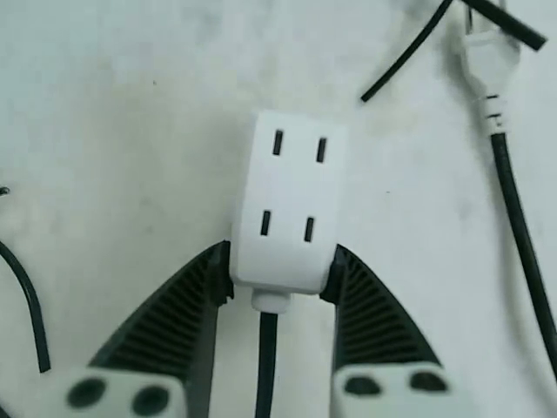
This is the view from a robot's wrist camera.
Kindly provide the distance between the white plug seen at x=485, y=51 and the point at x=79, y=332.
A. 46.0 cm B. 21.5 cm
B
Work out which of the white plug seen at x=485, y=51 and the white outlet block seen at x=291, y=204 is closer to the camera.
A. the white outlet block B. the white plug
A
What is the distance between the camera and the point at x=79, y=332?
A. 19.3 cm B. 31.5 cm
A
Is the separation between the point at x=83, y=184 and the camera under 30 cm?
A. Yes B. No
A
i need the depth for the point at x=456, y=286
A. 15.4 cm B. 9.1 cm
A
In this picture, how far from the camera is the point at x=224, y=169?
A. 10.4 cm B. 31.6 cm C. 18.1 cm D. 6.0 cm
C
